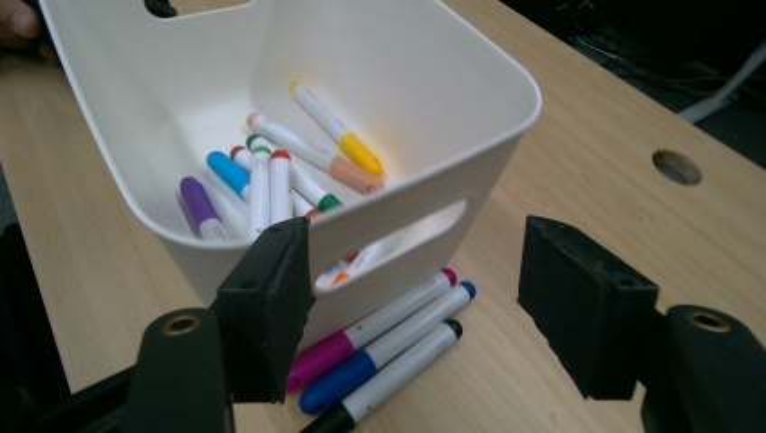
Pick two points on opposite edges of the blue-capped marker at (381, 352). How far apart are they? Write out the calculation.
Actual span ≈ 13.0 cm
Endpoints: (303, 407), (474, 290)
Span in the image = √((474 − 303)² + (407 − 290)²) = 207 px
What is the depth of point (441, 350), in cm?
24.3
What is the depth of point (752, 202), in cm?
37.2
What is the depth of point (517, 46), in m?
0.490
